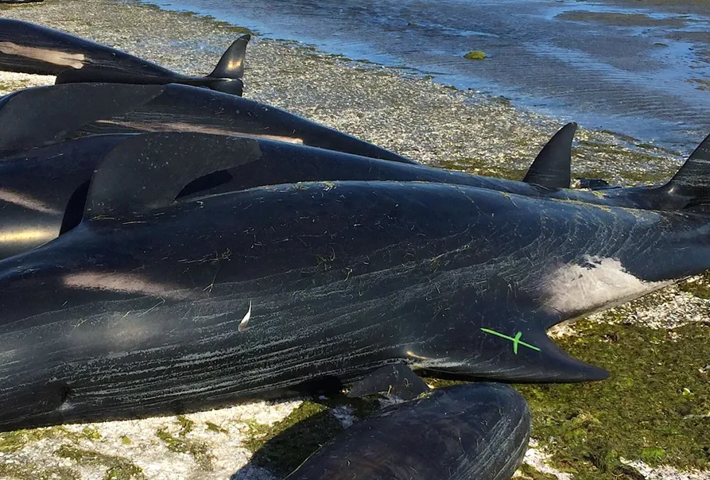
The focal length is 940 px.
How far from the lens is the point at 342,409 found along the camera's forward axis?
13.7ft

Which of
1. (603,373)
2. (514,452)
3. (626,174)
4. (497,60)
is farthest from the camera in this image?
(497,60)

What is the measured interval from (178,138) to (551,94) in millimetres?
7691

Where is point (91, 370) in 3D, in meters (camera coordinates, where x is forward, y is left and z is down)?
(3.68, 1.04, 0.51)

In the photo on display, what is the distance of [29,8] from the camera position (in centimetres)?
1694

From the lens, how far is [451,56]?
44.3 ft

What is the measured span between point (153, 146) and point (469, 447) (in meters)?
1.97

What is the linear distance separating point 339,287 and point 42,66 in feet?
25.6

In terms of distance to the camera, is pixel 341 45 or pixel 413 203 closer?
pixel 413 203

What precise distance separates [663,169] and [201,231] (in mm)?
5233

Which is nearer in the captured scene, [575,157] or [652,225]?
[652,225]

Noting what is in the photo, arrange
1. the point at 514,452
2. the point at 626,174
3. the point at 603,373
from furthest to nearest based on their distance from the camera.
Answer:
the point at 626,174
the point at 603,373
the point at 514,452

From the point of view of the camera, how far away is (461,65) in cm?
1288

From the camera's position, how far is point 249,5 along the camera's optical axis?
18658 millimetres

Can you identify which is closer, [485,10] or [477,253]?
[477,253]

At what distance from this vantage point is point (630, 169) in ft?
26.5

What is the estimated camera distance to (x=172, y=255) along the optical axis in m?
3.93

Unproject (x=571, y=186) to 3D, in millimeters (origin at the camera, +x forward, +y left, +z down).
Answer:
(7348, -1696, -422)

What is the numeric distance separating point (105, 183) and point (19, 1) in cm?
1470

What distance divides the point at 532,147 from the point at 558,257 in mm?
3768

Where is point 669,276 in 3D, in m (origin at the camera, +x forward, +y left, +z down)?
(5.53, -1.85, 0.21)

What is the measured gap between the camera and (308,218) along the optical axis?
4294mm

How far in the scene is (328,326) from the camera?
4.02 meters
